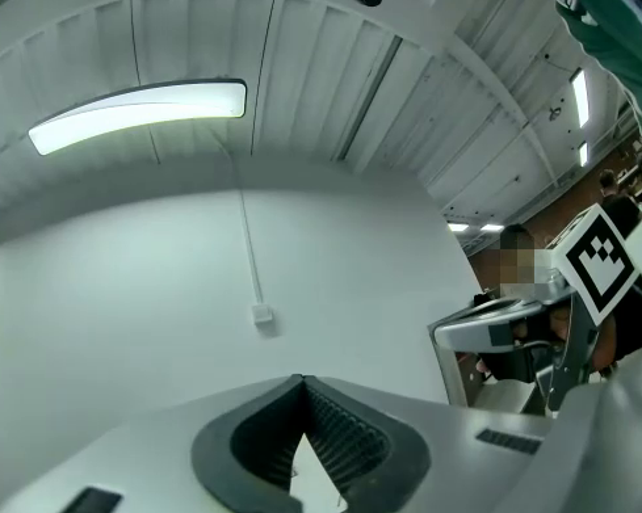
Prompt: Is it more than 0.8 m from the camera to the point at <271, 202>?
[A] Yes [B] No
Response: [A] Yes

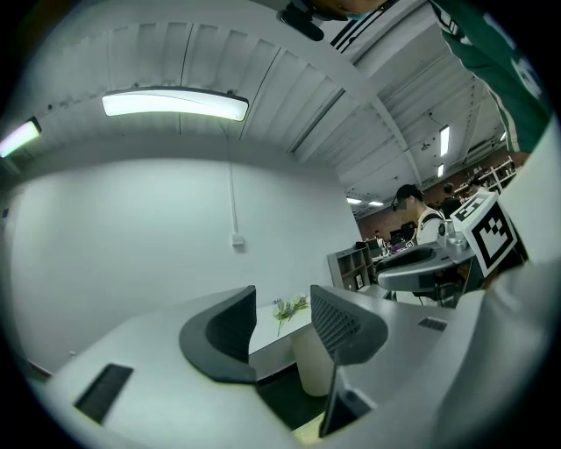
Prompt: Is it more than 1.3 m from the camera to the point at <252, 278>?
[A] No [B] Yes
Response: [A] No

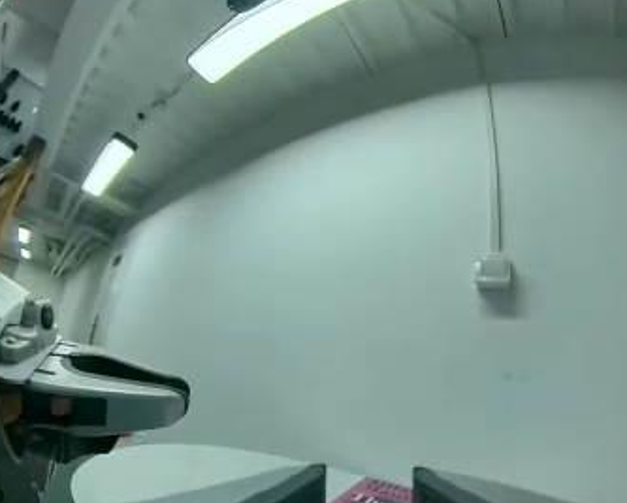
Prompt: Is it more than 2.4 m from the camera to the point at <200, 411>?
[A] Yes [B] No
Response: [B] No

